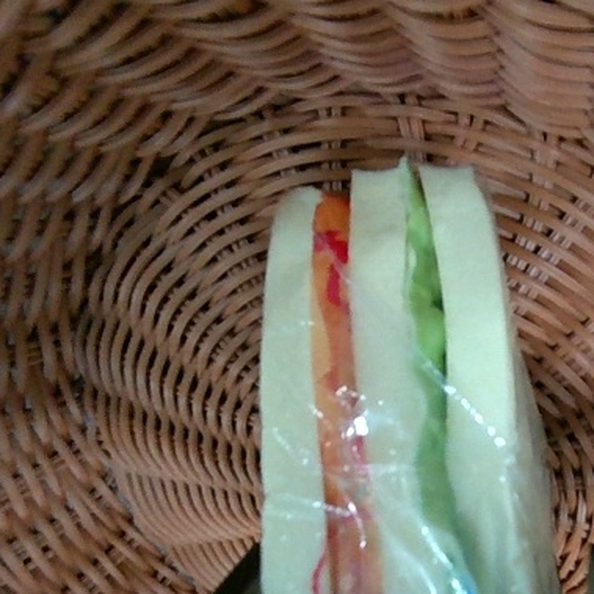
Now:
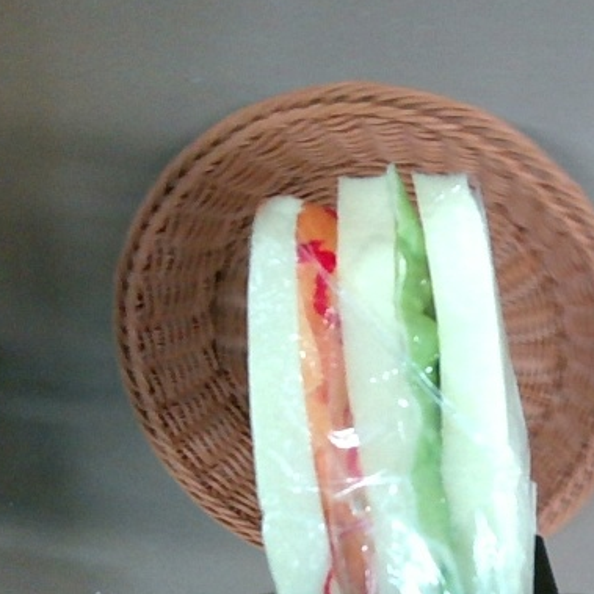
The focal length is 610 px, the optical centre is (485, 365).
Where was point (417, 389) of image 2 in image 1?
moved
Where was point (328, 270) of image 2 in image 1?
moved
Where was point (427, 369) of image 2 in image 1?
moved
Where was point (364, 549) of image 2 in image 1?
moved
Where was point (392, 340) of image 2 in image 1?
moved
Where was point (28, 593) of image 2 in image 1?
out of view
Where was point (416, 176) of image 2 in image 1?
moved
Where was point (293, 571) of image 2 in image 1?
moved
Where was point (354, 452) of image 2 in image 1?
moved
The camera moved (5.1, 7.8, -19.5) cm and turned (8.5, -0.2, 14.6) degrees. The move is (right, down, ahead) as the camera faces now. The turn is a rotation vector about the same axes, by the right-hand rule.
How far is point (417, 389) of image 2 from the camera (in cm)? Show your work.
In image 1: it moved, so can't triangulate
Depth ≈ 11.0 cm
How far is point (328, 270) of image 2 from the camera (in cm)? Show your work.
In image 1: it moved, so can't triangulate
Depth ≈ 11.5 cm
